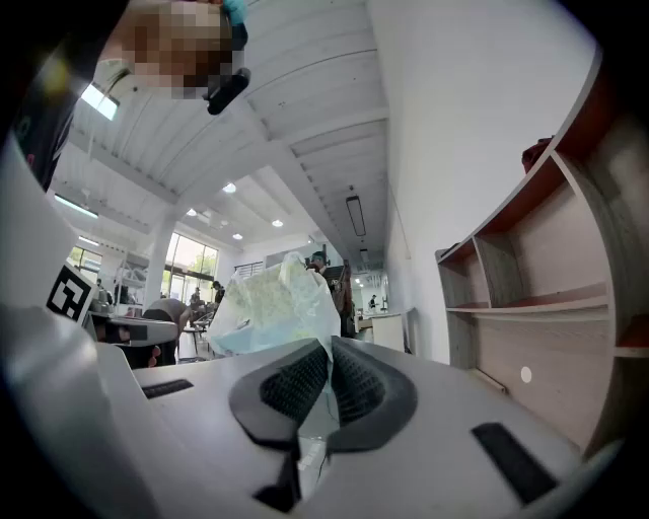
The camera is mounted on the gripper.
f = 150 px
[request] What is the depth value of pixel (385, 125)?
[reply] 4.3 ft
[request] When you look at this picture and think about how far things are from the camera, which would you say is nearer, pixel (378, 165) or pixel (408, 213)?
[reply] pixel (408, 213)
[request] Depth of pixel (421, 249) from the viewer?
[reply] 4.0 ft
